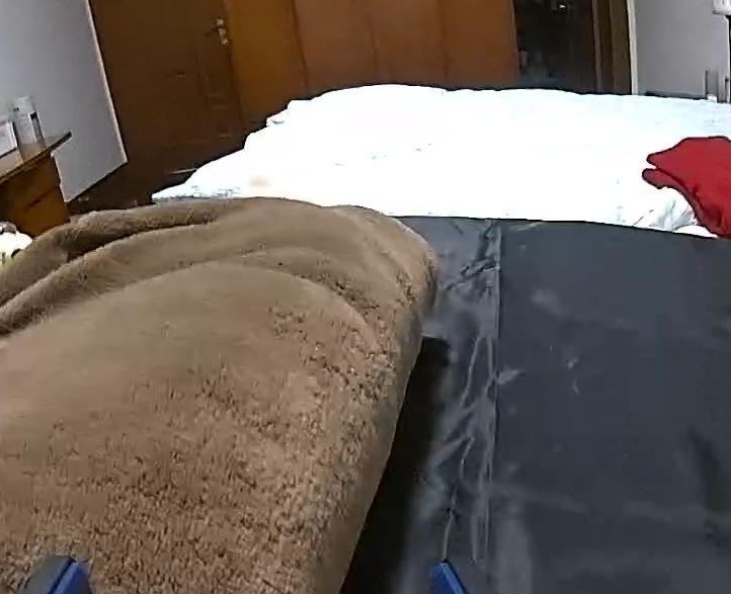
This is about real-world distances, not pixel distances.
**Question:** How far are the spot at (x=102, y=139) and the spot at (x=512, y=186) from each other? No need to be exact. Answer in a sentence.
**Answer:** The distance of the spot at (x=102, y=139) from the spot at (x=512, y=186) is about 3.4 m.

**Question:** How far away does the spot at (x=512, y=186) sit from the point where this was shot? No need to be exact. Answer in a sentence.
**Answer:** The spot at (x=512, y=186) appears at a camera distance of 1.1 m.

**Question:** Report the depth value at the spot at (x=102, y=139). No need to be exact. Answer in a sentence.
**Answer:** The camera sees the spot at (x=102, y=139) at a depth of 3.8 m.

